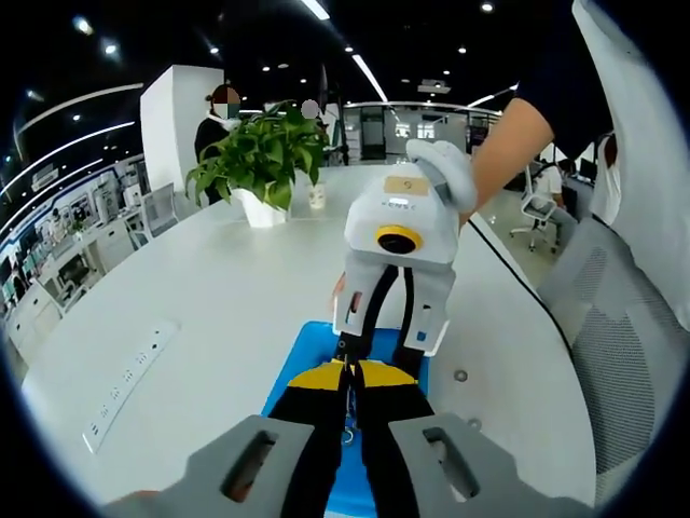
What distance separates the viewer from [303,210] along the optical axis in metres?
0.718

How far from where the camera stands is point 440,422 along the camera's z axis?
51 millimetres

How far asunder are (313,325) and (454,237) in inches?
6.07

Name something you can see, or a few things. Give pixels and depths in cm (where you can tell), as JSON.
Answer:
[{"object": "potted plant", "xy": [264, 161]}, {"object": "container", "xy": [304, 363], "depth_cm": 20.2}]

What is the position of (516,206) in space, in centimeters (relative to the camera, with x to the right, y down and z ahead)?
(298.2, -94.9, 317.5)

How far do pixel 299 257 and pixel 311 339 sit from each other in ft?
0.835

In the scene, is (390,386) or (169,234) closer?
(390,386)

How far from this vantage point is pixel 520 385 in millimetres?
167

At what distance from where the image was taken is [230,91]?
3.581 feet

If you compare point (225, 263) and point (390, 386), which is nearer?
point (390, 386)

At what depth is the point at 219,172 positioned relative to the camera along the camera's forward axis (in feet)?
1.513

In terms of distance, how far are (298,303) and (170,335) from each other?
221 millimetres

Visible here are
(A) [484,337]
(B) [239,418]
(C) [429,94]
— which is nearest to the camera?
(B) [239,418]

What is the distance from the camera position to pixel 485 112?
14.140 feet

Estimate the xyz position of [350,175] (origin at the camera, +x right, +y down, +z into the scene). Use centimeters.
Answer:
(0.8, -48.7, 124.9)

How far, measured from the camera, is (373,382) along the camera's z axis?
0.086 m

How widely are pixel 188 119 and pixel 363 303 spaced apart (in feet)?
11.174

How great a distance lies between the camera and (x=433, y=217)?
115mm
